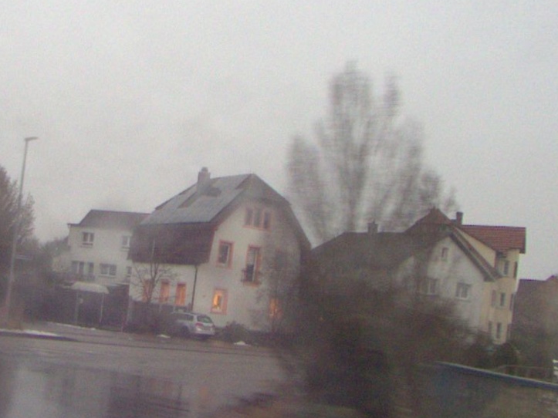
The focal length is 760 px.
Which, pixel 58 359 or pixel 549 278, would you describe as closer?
pixel 58 359

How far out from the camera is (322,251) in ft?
45.1

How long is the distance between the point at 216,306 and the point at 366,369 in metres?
39.2

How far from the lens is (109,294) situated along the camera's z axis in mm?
50269

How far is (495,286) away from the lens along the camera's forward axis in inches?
3000

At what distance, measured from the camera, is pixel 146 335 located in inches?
1640

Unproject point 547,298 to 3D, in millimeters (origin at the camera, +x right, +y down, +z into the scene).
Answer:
(27280, 9175, 85702)

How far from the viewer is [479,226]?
82188mm

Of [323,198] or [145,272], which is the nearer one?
[323,198]

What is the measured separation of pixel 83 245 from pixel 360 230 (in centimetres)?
6045

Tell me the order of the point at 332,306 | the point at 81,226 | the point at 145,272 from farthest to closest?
1. the point at 81,226
2. the point at 145,272
3. the point at 332,306

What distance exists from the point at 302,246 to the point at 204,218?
3651 cm

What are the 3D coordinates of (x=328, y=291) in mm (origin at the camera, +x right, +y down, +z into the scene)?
(841, 1403, 13823)

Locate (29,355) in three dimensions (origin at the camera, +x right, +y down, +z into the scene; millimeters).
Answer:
(-5741, 3244, 16862)

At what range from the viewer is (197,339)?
43.1m

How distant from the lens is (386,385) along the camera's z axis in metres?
10.7

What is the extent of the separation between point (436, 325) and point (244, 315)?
3492cm

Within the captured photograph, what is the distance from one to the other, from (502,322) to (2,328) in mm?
61278

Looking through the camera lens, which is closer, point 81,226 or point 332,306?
point 332,306

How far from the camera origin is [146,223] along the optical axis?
142ft

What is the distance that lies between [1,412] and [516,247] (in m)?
62.8

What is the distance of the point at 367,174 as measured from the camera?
1339 cm

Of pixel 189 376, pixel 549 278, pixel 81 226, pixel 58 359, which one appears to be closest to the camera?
pixel 58 359
